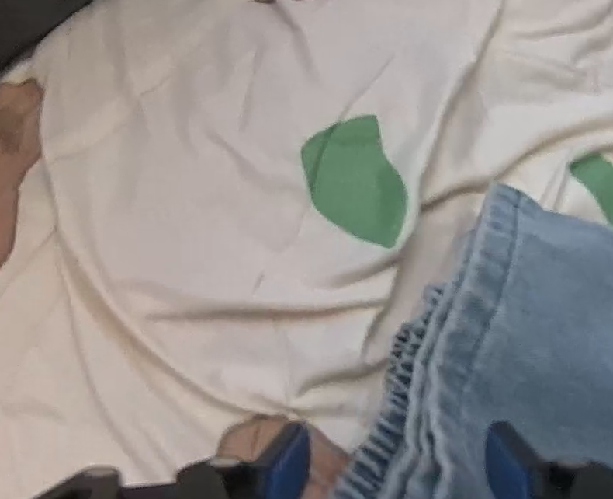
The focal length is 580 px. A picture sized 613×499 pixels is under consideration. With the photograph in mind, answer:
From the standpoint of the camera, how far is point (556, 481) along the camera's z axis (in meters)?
0.09

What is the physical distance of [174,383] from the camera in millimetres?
237

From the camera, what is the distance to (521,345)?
0.651 ft

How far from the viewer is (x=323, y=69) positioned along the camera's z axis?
12.45 inches

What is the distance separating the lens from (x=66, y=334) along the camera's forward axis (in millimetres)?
245

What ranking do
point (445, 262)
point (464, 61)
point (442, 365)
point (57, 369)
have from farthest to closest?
point (464, 61), point (445, 262), point (57, 369), point (442, 365)

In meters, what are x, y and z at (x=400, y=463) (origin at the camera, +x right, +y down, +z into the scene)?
(0.029, 0.070, 0.175)

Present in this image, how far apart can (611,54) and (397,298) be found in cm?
28.8

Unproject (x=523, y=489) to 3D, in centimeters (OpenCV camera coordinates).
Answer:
(3.9, 4.5, 9.4)

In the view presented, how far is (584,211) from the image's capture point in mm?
312

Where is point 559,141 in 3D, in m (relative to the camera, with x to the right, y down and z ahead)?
(0.158, -0.071, 0.332)

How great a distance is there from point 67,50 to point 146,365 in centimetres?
21.2

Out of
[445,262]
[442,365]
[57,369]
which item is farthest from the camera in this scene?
[445,262]

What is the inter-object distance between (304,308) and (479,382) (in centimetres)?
9.0

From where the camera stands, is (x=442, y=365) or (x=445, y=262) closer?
(x=442, y=365)

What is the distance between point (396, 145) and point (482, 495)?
18.1 cm

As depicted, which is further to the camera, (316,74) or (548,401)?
(316,74)

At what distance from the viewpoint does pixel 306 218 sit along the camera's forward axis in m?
0.27

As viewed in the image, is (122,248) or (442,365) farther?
(122,248)

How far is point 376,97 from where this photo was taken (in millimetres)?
307

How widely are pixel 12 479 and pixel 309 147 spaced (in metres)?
0.21

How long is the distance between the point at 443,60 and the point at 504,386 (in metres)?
0.21

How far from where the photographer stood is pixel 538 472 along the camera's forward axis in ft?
0.30
